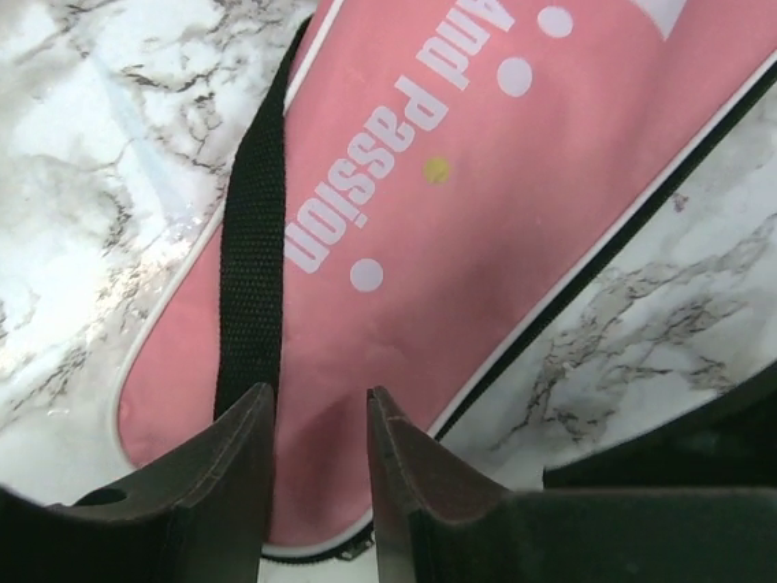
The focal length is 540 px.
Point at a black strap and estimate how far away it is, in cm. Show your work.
Position in the image: (252, 237)
Opposite edges: (224, 215), (283, 220)
Span in the image = √((283 − 224)² + (220 − 215)²) = 59 px
Real span ≈ 1.8 cm
Depth = focal length × real span / span in the image = 540 × 1.8 / 59 = 16.5 cm
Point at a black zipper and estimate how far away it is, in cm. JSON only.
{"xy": [747, 103], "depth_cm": 20.1}
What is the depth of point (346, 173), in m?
0.164
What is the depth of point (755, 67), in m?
0.195
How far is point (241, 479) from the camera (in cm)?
9.0
